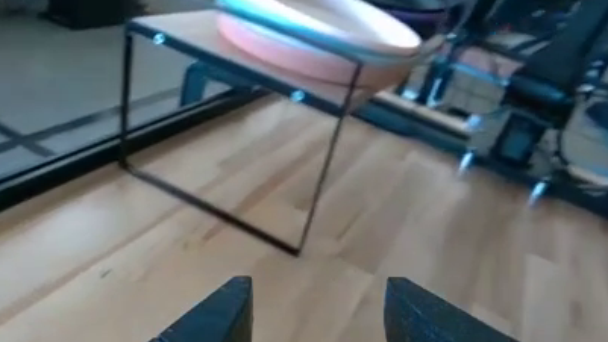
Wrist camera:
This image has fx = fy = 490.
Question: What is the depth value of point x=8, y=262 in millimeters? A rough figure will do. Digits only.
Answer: 337

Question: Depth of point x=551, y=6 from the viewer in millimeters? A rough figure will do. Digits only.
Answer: 413

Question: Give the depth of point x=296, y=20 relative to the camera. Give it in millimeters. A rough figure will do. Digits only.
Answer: 349

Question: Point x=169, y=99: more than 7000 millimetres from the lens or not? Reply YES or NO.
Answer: NO

